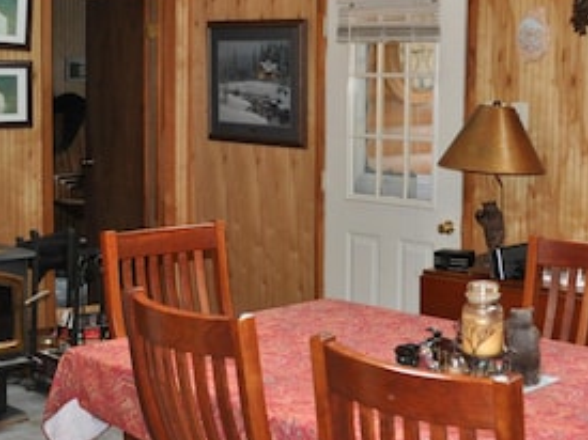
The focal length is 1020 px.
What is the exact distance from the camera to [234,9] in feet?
18.7

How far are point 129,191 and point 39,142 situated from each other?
1.11 metres

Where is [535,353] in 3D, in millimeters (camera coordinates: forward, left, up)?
(2267, -542, -301)

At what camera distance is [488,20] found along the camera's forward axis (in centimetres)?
444

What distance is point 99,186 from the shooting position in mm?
6810

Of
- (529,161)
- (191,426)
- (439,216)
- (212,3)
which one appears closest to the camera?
(191,426)

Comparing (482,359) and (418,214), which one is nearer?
(482,359)

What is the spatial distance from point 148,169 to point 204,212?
18.0 inches

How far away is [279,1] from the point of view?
5434 mm

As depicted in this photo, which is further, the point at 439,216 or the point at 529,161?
the point at 439,216

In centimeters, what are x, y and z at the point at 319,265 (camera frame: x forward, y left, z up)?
(534, -14, -24)

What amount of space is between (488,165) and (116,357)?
185 cm

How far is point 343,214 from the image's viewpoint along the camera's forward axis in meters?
5.17

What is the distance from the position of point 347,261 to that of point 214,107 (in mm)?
1341

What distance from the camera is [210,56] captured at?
19.4ft

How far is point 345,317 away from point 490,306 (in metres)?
0.83

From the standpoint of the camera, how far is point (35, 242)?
475 cm

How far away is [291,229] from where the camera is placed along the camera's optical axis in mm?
5519

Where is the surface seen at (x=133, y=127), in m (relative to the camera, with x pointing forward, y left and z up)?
(6.31, 0.95, 0.56)

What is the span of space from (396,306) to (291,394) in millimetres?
2775

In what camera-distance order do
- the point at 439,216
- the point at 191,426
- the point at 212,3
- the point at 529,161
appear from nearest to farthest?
1. the point at 191,426
2. the point at 529,161
3. the point at 439,216
4. the point at 212,3

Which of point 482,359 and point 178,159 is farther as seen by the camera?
point 178,159

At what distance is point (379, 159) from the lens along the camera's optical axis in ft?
16.4
